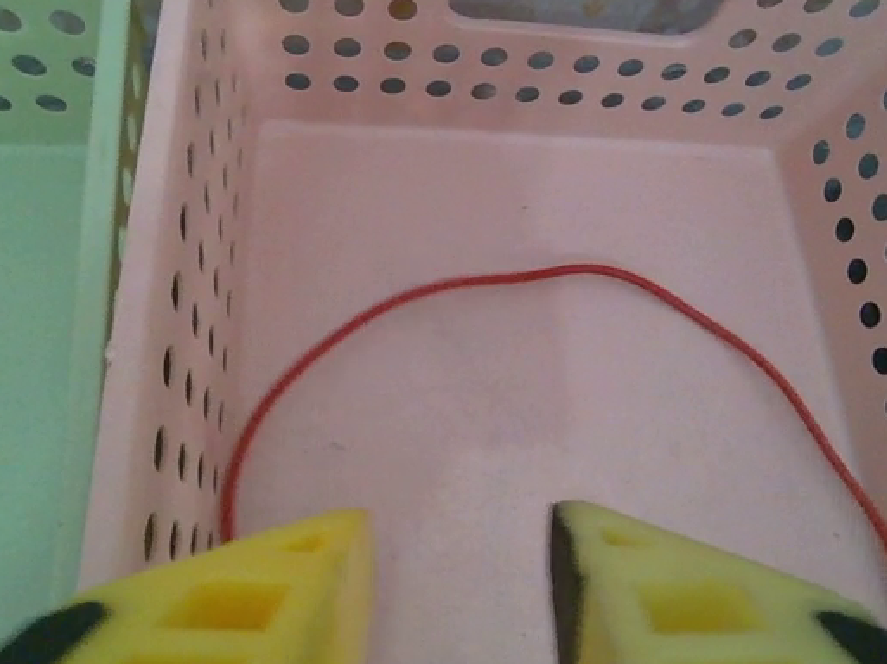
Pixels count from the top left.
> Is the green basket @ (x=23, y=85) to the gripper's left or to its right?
Left
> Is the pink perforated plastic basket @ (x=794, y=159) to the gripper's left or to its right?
Right
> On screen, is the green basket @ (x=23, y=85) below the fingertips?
No
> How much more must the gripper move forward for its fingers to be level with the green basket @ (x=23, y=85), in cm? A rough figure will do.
~12 cm
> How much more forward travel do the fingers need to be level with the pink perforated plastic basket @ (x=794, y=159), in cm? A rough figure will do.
~17 cm
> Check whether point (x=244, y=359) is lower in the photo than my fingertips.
No
